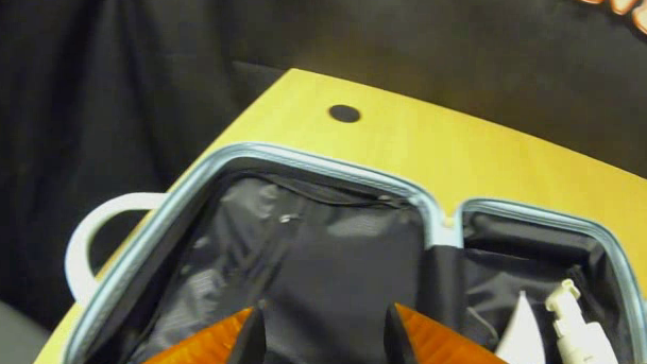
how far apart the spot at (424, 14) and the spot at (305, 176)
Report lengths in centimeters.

Best guess: 41.7cm.

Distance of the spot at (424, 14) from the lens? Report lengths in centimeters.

Roughly 50.7cm.

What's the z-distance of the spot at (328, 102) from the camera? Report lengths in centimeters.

I'd say 57.5cm.

